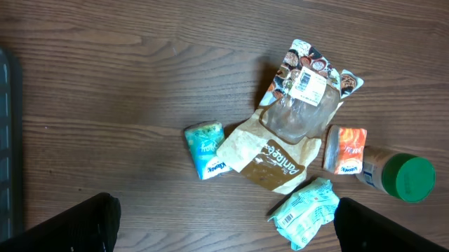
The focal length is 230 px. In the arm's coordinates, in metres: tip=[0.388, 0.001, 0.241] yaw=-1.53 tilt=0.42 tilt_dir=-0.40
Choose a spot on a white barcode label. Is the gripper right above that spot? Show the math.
White barcode label: at (307, 89)
Spot straight below the gripper: (194, 139)
Gap right in the image: about 0.144 m
Gap up in the image: about 0.068 m
Image right, in the arm's axes = (cos(yaw), sin(yaw)) = (cos(-1.53), sin(-1.53)) = (0.041, -0.999)
Image up, in the arm's axes = (-sin(yaw), cos(yaw)) = (0.999, 0.041)
Move = gap right * image right + gap up * image up = 0.144 * (0.041, -0.999) + 0.068 * (0.999, 0.041) = (0.074, -0.141) m
New position = tip + move = (0.388, 0.001) + (0.074, -0.141) = (0.462, -0.140) m
Length of the move = sqrt(0.074^2 + (-0.141)^2) = 0.159 m
Lined up (within 0.02 m)? 0.159 >= 0.02, so no
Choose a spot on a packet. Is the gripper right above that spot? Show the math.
Packet: at (306, 212)
Spot straight below the gripper: (194, 139)
Gap right in the image: about 0.176 m
Gap up in the image: about -0.120 m
Image right, in the arm's axes = (cos(yaw), sin(yaw)) = (cos(-1.53), sin(-1.53)) = (0.041, -0.999)
Image up, in the arm's axes = (-sin(yaw), cos(yaw)) = (0.999, 0.041)
Move = gap right * image right + gap up * image up = 0.176 * (0.041, -0.999) + (-0.120) * (0.999, 0.041) = (-0.113, -0.181) m
New position = tip + move = (0.388, 0.001) + (-0.113, -0.181) = (0.275, -0.180) m
Length of the move = sqrt((-0.113)^2 + (-0.181)^2) = 0.213 m
Lined up (within 0.02 m)? 0.213 >= 0.02, so no
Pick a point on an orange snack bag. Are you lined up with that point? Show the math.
Orange snack bag: at (345, 145)
Spot straight below the gripper: (194, 139)
Gap right in the image: about 0.232 m
Gap up in the image: about -0.012 m
Image right, in the arm's axes = (cos(yaw), sin(yaw)) = (cos(-1.53), sin(-1.53)) = (0.041, -0.999)
Image up, in the arm's axes = (-sin(yaw), cos(yaw)) = (0.999, 0.041)
Move = gap right * image right + gap up * image up = 0.232 * (0.041, -0.999) + (-0.012) * (0.999, 0.041) = (-0.002, -0.232) m
New position = tip + move = (0.388, 0.001) + (-0.002, -0.232) = (0.386, -0.231) m
Length of the move = sqrt((-0.002)^2 + (-0.232)^2) = 0.232 m
Lined up (within 0.02 m)? 0.232 >= 0.02, so no
